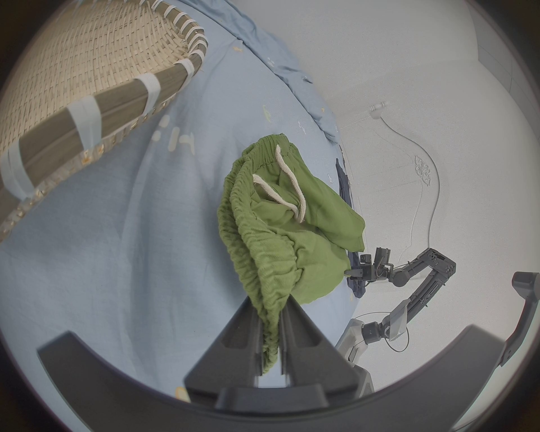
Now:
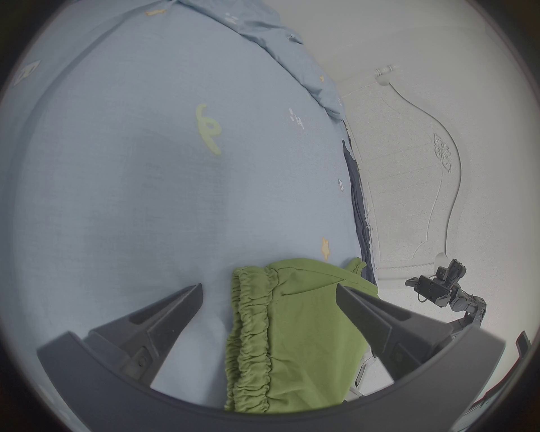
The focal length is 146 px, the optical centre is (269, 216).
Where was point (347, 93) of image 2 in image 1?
[346, 125]
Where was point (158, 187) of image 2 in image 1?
[255, 120]
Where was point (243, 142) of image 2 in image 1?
[278, 124]
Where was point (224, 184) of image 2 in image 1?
[272, 132]
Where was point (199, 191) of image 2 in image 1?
[265, 129]
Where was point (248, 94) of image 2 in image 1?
[280, 108]
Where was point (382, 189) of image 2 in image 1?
[370, 202]
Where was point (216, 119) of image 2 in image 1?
[269, 112]
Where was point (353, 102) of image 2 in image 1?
[349, 132]
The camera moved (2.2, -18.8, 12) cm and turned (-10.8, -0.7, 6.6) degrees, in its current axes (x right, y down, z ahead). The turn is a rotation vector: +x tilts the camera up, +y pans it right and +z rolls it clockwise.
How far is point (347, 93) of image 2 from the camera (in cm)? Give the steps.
Match in image 1: (346, 125)
Lens distortion: too large to triangulate
Estimated depth ≈ 79.1 cm
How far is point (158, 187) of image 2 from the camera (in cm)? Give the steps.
Match in image 1: (255, 120)
Lens distortion: too large to triangulate
Estimated depth ≈ 7.4 cm
